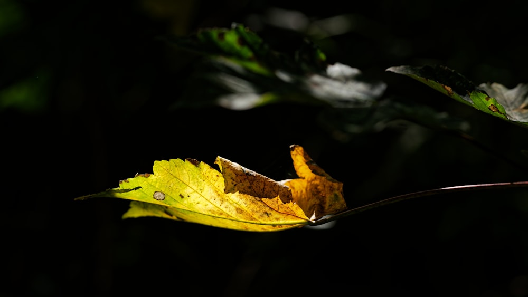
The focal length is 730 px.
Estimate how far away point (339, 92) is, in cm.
31.0
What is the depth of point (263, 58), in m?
0.314
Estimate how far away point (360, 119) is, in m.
0.318
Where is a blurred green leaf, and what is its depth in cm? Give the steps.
Position in the image: (268, 74)
Opposite edges: (170, 39), (384, 90)
Span in pixels = sqrt((384 - 170)^2 + (90 - 39)^2) = 220 px
Real span ≈ 9.5 cm
Depth = focal length * real span / span in pixels = 730 * 9.5 / 220 = 31.5 cm
